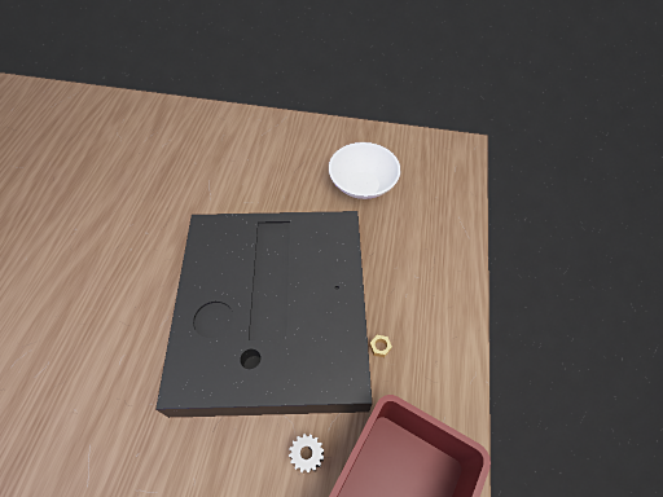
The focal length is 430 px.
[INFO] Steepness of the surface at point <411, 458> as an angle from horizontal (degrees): 0°
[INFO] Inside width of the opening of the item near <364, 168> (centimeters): 8 centimetres
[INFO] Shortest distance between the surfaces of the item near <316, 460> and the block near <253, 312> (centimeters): 2 centimetres
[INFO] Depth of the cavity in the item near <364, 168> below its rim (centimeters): 3 centimetres
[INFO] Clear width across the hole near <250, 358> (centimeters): 2 centimetres
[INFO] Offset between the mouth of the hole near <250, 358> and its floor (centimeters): 2 centimetres
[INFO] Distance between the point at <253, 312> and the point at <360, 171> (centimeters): 25 centimetres
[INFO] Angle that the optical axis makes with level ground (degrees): 58°
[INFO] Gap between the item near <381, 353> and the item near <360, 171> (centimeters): 17 centimetres
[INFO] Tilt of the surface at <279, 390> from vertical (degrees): 90°
